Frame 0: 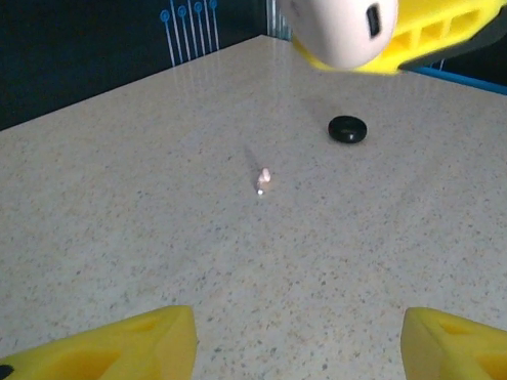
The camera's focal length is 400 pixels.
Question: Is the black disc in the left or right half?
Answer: right

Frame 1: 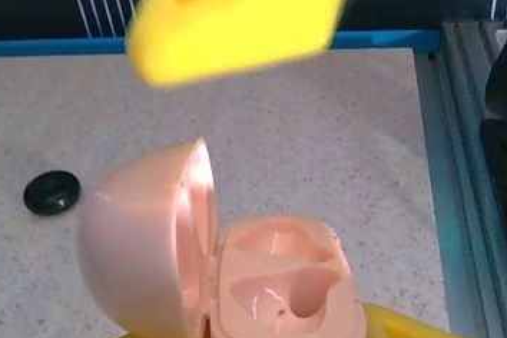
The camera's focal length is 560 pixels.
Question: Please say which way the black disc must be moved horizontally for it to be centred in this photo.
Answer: right

